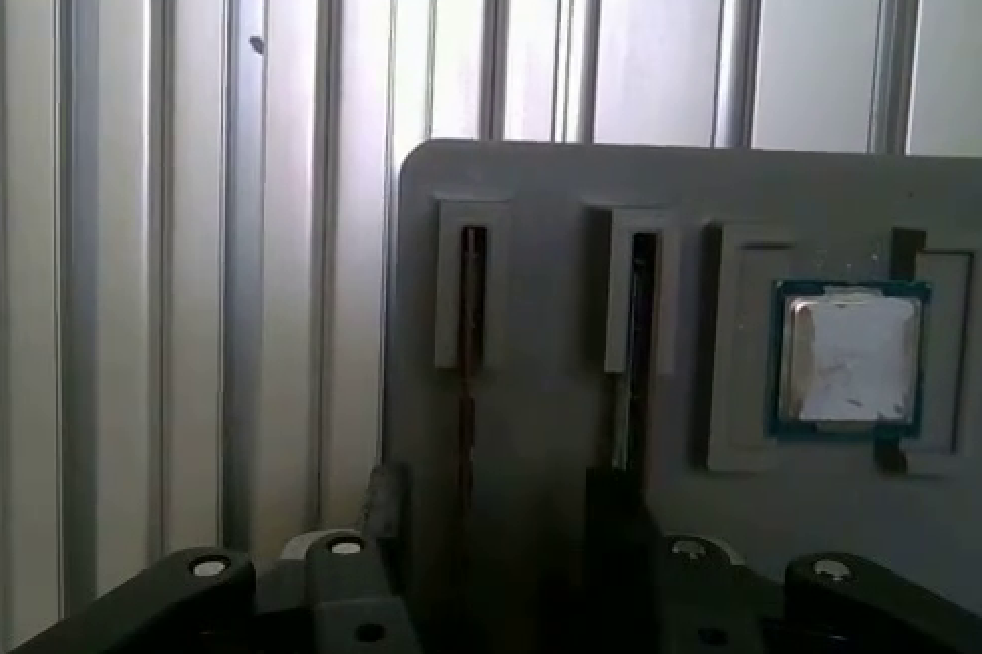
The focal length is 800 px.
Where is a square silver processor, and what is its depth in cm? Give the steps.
Location: (850, 339)
Edges: (845, 428), (854, 287)
Size in pixels = sqrt((854 - 845)^2 + (428 - 287)^2) = 141 px
Physical size ≈ 3.3 cm
Distance from the camera = focal length * physical size / size in pixels = 800 * 3.3 / 141 = 18.7 cm
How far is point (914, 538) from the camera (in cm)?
19.7
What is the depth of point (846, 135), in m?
0.19
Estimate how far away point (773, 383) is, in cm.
18.3
